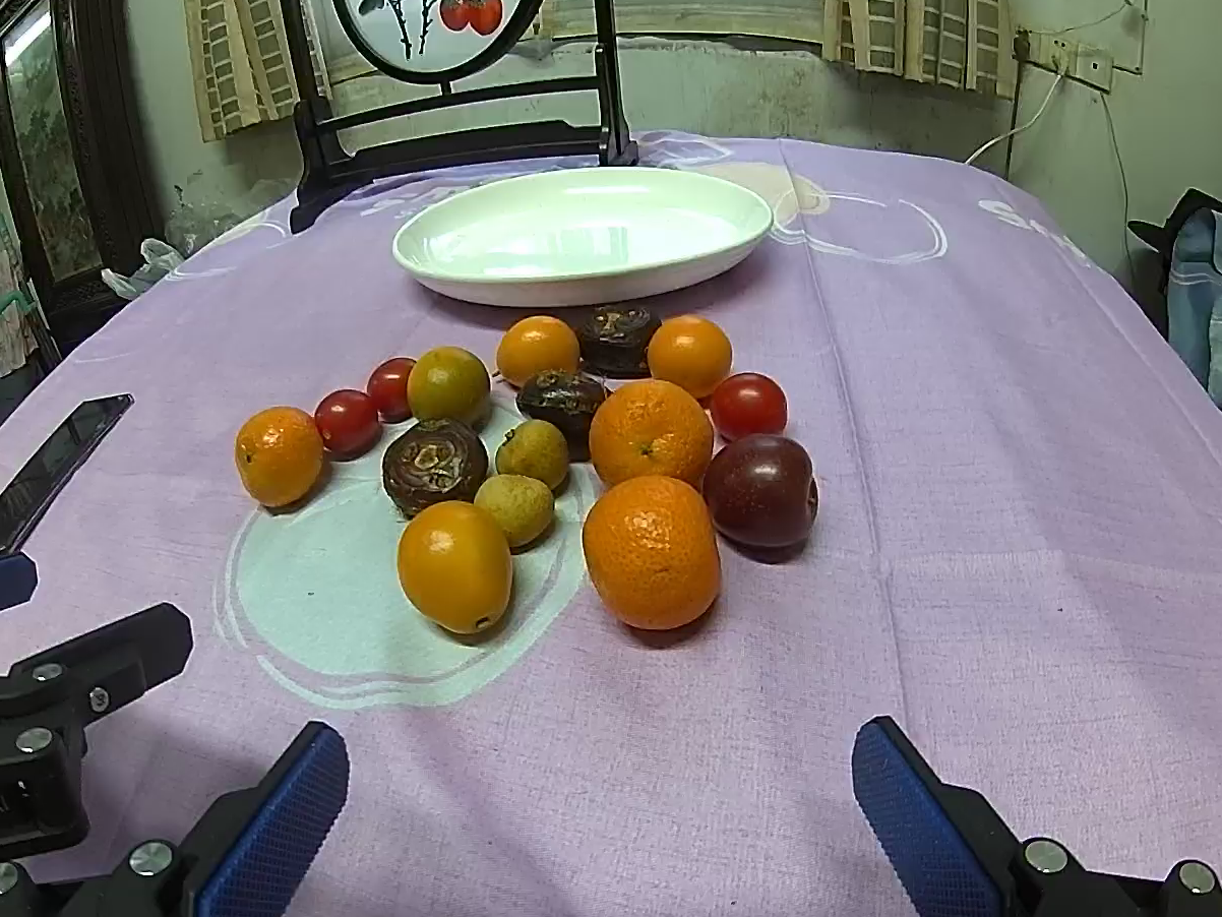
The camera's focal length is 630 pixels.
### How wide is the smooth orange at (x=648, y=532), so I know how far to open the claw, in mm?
36 millimetres.

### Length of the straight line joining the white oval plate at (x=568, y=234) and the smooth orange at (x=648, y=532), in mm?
336 millimetres.

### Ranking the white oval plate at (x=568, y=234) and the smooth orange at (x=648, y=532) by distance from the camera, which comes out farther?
The white oval plate.

